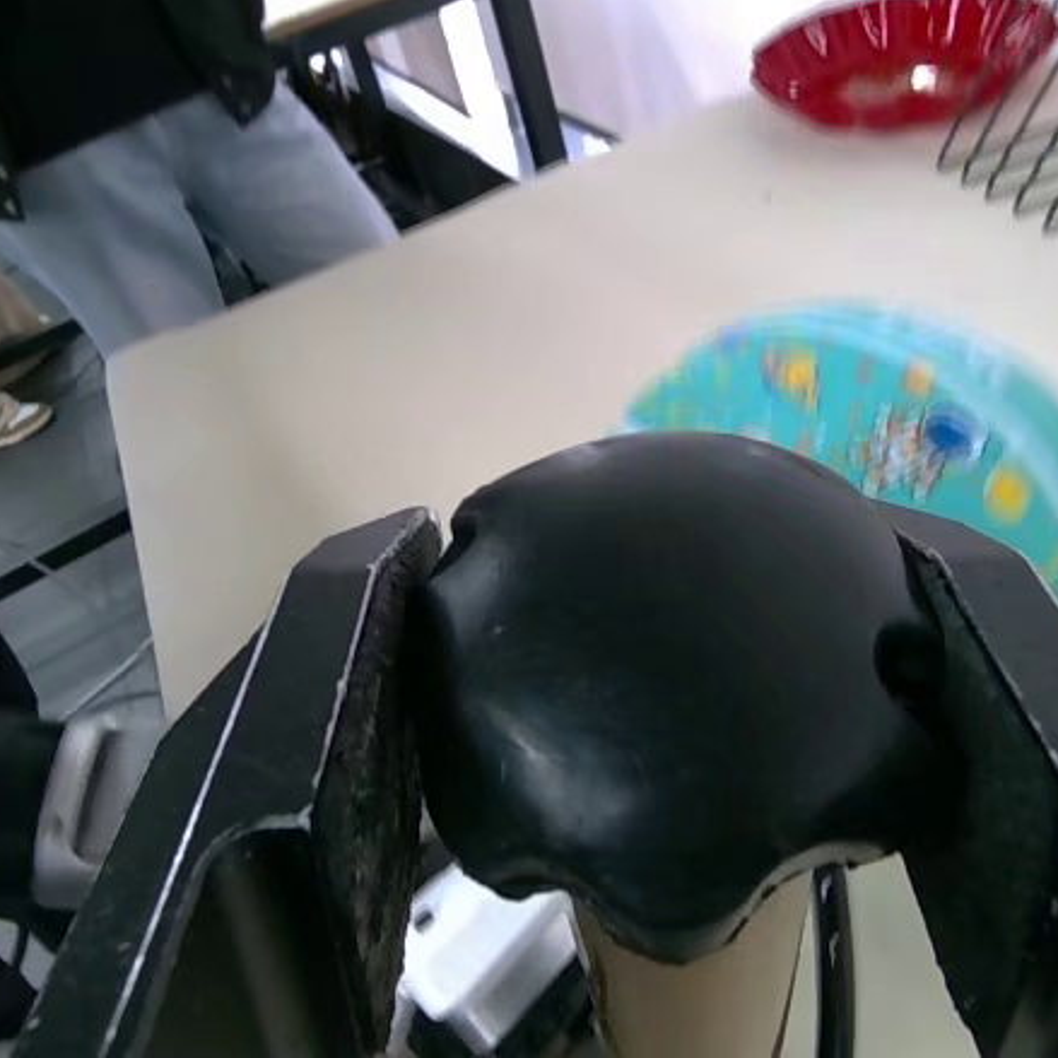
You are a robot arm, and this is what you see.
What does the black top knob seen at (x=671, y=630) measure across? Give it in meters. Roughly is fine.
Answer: Roughly 0.04 m.
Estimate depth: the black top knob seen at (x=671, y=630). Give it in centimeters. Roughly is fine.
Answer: Roughly 7 cm.
